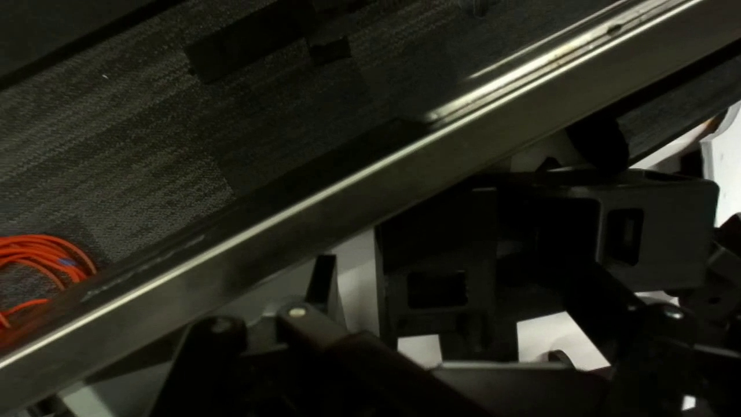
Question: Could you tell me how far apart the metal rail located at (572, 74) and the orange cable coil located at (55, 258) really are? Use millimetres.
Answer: 1029 millimeters

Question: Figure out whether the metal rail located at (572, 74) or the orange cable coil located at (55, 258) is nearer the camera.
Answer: the metal rail

